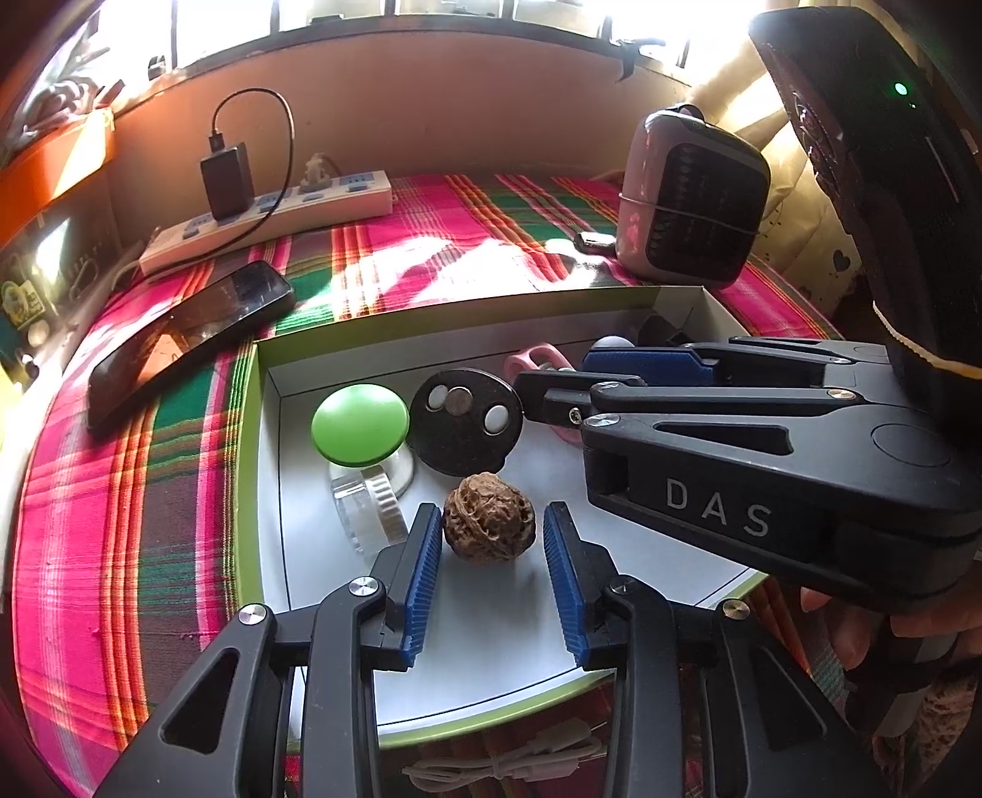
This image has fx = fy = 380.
- Can you estimate how wide the brown walnut located at (490, 525) actually is? (Unit: inches)
= 1.1
- Which sits closer to the camera, the brown walnut located at (490, 525) or the shallow green-rimmed box located at (258, 392), in this frame?
= brown walnut
- The shallow green-rimmed box located at (258, 392) to the green-capped bottle located at (361, 423), how far? (Unit: inches)
= 2.0
